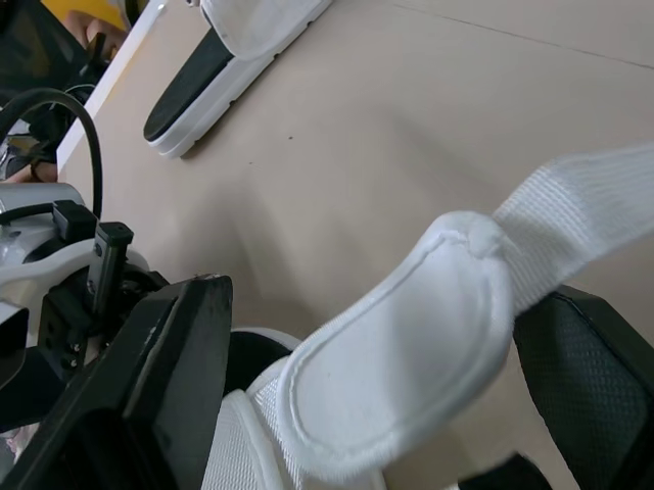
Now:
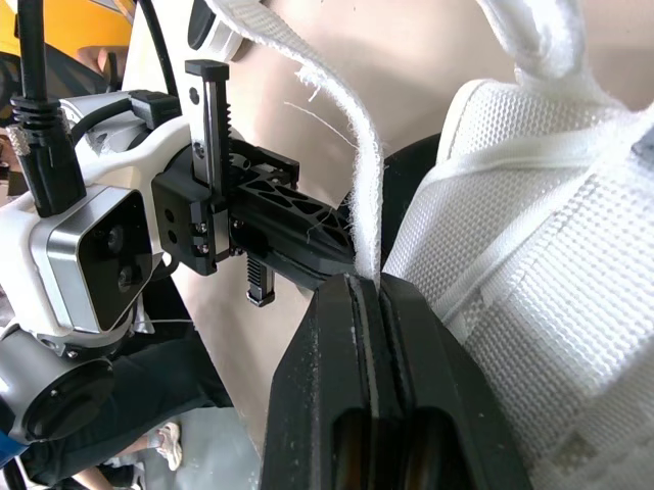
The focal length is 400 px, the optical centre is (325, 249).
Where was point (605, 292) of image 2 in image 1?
out of view
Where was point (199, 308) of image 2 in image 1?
hidden
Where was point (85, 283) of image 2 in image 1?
out of view
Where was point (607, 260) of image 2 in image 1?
out of view
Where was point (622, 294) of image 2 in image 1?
out of view
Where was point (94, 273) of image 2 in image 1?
out of view
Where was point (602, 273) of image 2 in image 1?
out of view
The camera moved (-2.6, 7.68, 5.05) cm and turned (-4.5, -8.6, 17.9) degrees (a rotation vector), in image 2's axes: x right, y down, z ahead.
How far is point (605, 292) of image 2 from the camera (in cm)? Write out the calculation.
Same point in image 1: out of view, so can't triangulate
Depth by eye ≈ 6.5 cm
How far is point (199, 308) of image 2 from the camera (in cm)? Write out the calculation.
Same point in image 1: hidden, so can't triangulate
Depth by eye ≈ 33.1 cm
